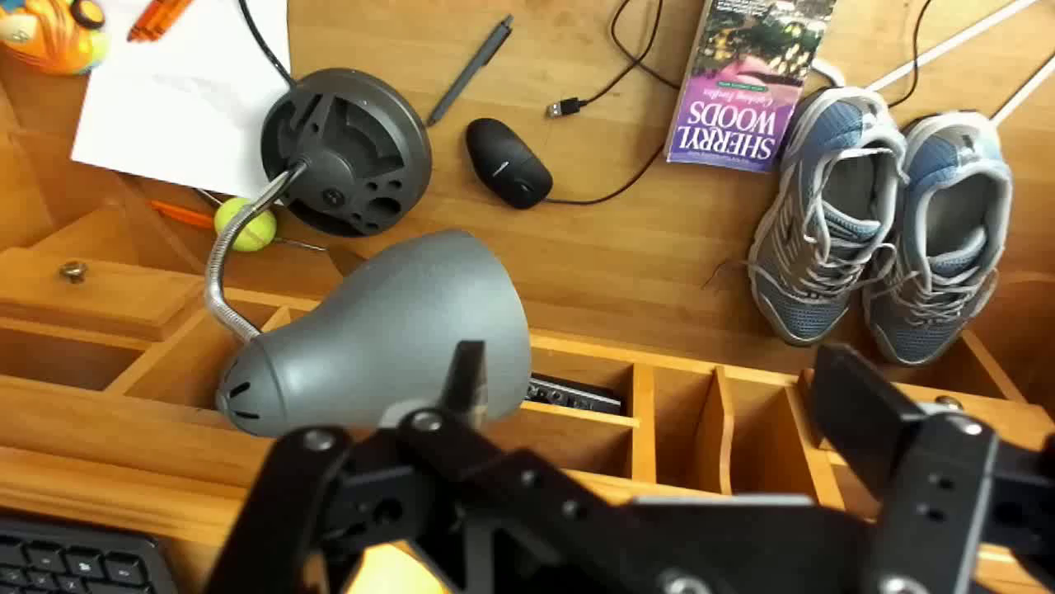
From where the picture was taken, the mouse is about 62 centimetres away.
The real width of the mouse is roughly 6 centimetres.
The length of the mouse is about 11 centimetres.
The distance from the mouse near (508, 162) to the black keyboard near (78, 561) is 46 centimetres.
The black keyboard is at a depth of 34 centimetres.
